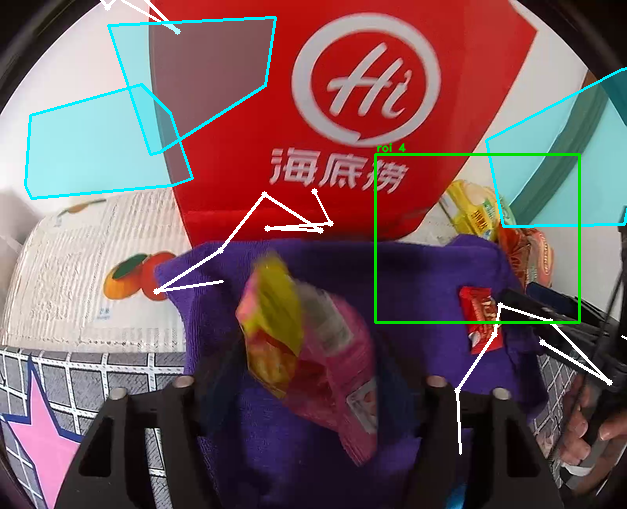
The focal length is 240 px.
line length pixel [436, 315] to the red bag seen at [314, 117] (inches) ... 7.8
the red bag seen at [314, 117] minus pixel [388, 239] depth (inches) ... -4.8
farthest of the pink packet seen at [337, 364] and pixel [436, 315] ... pixel [436, 315]
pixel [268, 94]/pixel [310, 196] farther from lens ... pixel [310, 196]
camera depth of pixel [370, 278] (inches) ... 8.0
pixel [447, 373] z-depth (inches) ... 7.0
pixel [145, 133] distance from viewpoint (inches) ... 6.8
